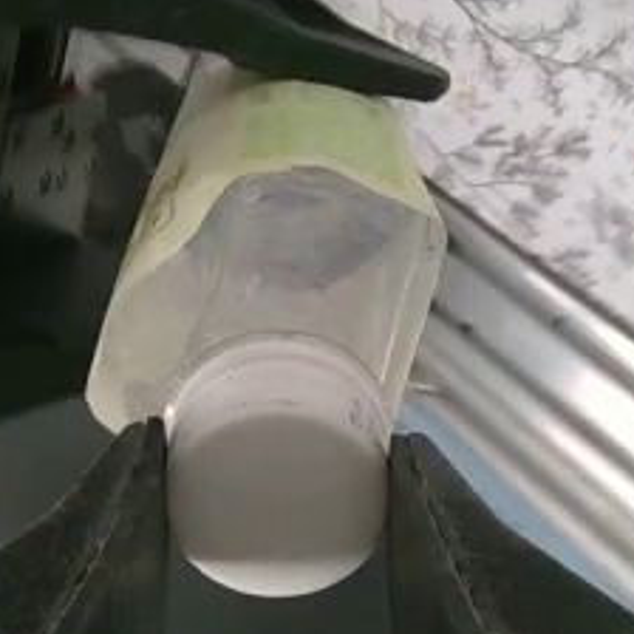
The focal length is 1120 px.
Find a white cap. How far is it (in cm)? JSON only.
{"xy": [275, 423], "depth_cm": 13.3}
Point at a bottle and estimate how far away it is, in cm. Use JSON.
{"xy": [281, 267], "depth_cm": 17.0}
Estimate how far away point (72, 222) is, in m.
0.28
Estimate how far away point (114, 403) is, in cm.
18.5
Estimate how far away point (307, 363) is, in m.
0.13
